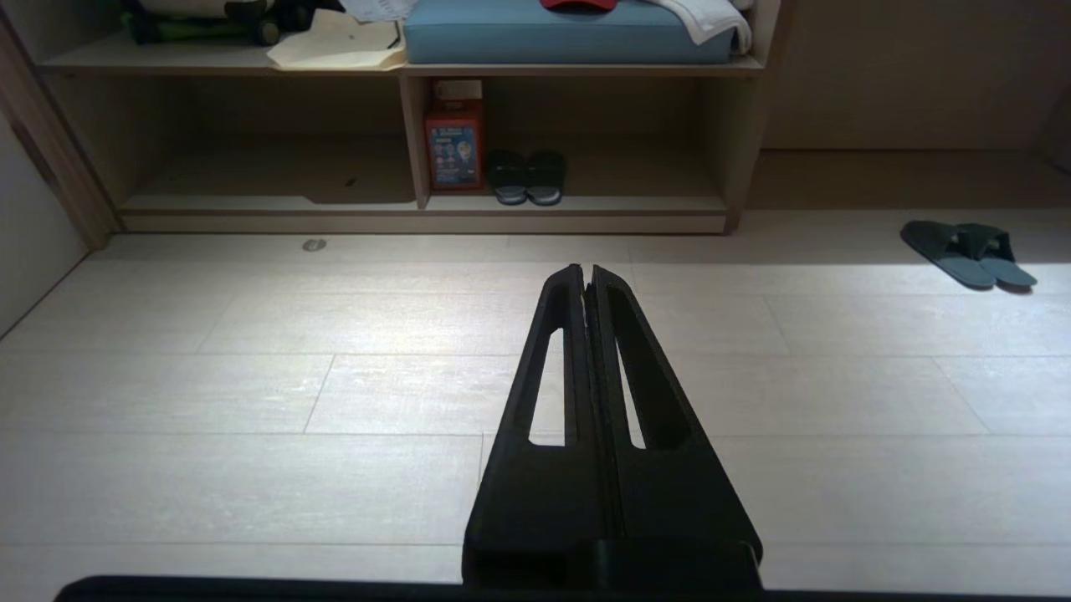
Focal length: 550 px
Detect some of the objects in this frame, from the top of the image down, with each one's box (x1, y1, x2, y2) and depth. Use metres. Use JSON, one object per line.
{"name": "blue folded mattress", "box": [404, 0, 735, 64], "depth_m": 1.143}
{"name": "wooden shelf cabinet", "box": [0, 0, 793, 233], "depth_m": 1.681}
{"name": "white paper sheet", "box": [268, 9, 406, 70], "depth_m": 1.295}
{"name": "red box", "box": [425, 80, 484, 191], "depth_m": 1.358}
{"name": "dark gray slipper", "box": [527, 150, 566, 207], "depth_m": 1.488}
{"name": "dark gray slipper", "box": [485, 150, 527, 206], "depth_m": 1.471}
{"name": "dark gray slipper", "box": [900, 221, 996, 288], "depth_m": 1.356}
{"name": "dark gray slipper", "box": [958, 223, 1038, 288], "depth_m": 1.335}

